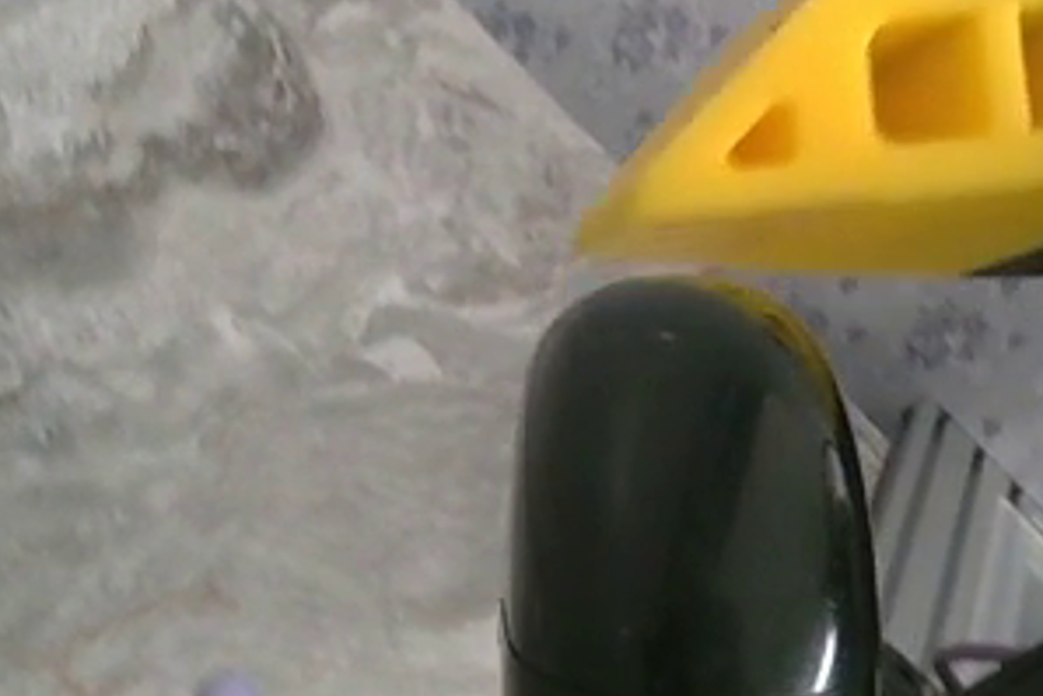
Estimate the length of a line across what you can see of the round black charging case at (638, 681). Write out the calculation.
Physical size ≈ 2.0 cm
Endpoints: (506, 683), (877, 678)
Size in the image = √((877 − 506)² + (683 − 678)²) = 371 px
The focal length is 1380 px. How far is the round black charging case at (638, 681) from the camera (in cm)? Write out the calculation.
Depth = focal length × physical size / size in the image = 1380 × 2.0 / 371 = 7.4 cm
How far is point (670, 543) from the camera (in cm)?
7.0
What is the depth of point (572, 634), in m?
0.071
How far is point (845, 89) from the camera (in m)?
0.113
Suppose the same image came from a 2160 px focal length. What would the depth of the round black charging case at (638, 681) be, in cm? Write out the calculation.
Depth = focal length × physical size / size in the image = 2160 × 2.0 / 371 = 11.6 cm
